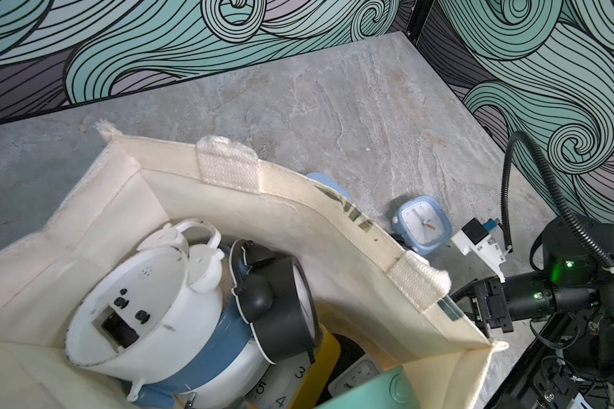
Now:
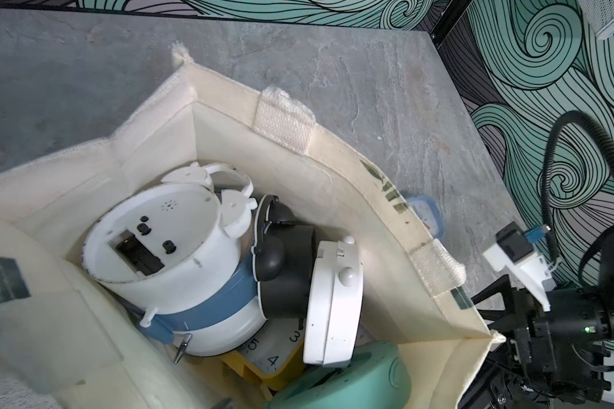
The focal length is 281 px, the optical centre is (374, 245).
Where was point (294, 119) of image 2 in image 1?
[236, 161]
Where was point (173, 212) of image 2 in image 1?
[149, 278]
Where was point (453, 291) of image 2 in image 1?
[439, 302]
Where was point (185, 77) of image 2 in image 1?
[118, 150]
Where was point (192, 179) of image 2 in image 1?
[164, 241]
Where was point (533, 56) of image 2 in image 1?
[514, 23]
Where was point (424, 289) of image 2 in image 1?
[412, 306]
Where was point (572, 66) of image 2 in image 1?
[558, 22]
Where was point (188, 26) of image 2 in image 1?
[167, 93]
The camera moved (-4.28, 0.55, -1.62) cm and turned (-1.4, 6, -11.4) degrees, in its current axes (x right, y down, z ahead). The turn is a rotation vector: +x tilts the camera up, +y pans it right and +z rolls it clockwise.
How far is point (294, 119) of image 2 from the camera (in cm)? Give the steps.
Same point in image 1: (236, 161)
Lens distortion: small, but non-square pixels can throw off triangulation
Depth ~ 19.0 cm
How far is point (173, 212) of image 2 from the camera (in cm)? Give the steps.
Same point in image 1: (149, 278)
Lens distortion: small
With the camera's turn undone = (149, 278) rotated by (1.4, -6, 11.4) degrees = (95, 221)
Shift in x = 95 - 173 = -78 px
Pixels from centre = 95 - 374 = -279 px
Depth = (focal length * move right - pixels from centre * move ahead) / shift = (281 * (-4.28) - (-279) * (-1.62)) / (-78) = (-1202.68 - 451.98) / (-78) = -1654.66 / (-78) = 21.2 cm
